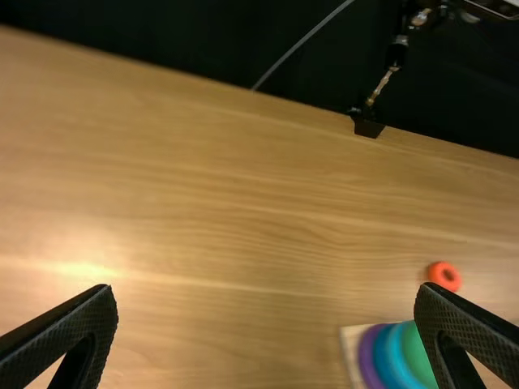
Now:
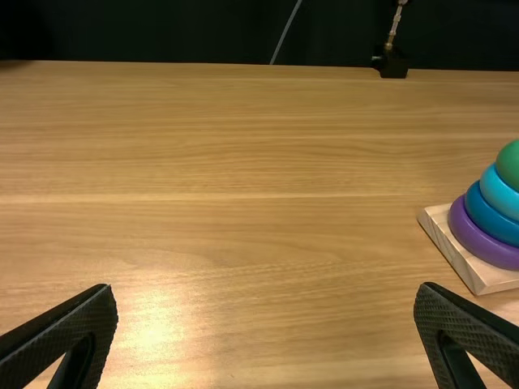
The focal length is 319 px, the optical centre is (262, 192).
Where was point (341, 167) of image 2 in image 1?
[287, 255]
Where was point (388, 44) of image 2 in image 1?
[370, 100]
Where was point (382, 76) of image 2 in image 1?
[355, 132]
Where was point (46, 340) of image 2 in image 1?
on the gripper
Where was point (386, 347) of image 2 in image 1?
out of view
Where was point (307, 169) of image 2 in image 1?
[256, 254]
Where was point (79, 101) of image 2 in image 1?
[36, 110]
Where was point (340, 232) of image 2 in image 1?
[267, 336]
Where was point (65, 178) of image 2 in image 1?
[11, 231]
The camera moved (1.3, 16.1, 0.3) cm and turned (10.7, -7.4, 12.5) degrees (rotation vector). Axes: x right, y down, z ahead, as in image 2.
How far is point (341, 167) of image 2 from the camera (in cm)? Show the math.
In image 1: (287, 255)
Lens distortion: small
Without the rotation = (287, 255) rotated by (-10.7, 7.4, -12.5) degrees = (353, 309)
Shift in y = 309 - 167 = 142 px
Pixels from centre = 309 - 192 = 117 px
Depth = (focal length * move down - pixels from centre * move ahead) / shift = (319 * 16.1 - 117 * 0.3) / 142 = (5135.9 - 35.1) / 142 = 5100.8 / 142 = 35.9 cm
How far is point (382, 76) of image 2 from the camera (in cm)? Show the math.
In image 1: (355, 132)
Lens distortion: small
Without the rotation = (355, 132) rotated by (-10.7, 7.4, -12.5) degrees = (389, 167)
Shift in y = 167 - 76 = 91 px
Pixels from centre = 167 - 192 = -25 px
Depth = (focal length * move down - pixels from centre * move ahead) / shift = (319 * 16.1 - (-25) * 0.3) / 91 = (5135.9 - (-7.5)) / 91 = 5143.4 / 91 = 56.5 cm
